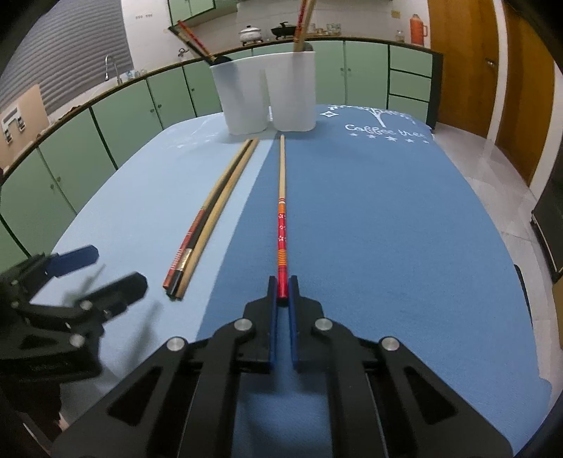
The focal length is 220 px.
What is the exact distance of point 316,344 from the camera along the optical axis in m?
0.070

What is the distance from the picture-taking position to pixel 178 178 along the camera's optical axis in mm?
244

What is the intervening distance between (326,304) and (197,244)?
10.4 cm

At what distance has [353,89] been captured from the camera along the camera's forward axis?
4.817ft

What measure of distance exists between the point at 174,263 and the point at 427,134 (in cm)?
39.3

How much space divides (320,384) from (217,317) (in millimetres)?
70

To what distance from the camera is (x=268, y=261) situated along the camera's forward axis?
5.69 inches

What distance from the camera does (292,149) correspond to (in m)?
0.253

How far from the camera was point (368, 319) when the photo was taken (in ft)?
0.356

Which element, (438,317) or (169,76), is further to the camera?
(169,76)

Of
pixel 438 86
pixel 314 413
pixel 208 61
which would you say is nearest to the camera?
pixel 314 413

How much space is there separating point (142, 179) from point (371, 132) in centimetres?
34.5

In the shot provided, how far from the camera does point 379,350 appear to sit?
61mm

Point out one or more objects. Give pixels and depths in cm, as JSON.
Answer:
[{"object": "white holder", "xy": [269, 93], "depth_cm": 26.2}, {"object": "single chopstick", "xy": [282, 225], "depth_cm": 16.1}]

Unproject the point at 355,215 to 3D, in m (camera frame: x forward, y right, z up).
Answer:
(0.165, 0.058, 0.012)

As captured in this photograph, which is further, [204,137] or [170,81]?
[170,81]

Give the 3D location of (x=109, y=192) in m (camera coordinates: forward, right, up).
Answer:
(0.266, -0.283, 0.063)

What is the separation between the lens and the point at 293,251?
0.148 m
